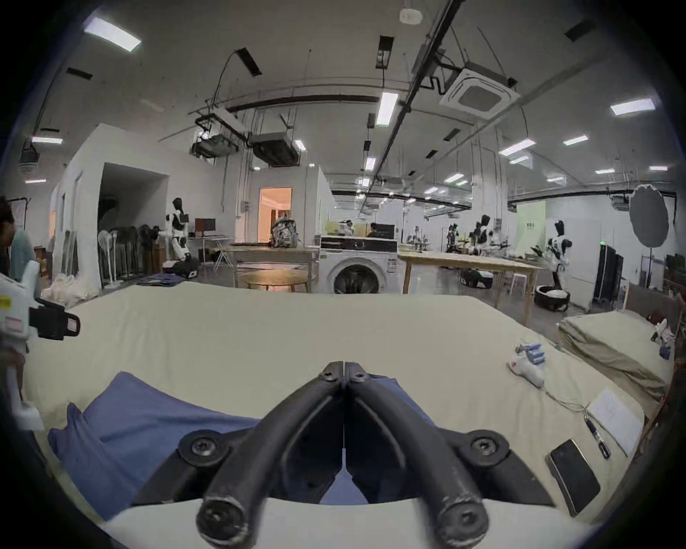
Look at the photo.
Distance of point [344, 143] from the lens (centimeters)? 776.6
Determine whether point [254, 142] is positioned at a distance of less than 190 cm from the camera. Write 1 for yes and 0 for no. 0
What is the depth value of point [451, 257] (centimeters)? 160.0
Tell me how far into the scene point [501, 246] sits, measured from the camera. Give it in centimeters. 340.9
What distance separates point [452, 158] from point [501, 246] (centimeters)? 551.6
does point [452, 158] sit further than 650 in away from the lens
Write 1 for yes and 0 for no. 0
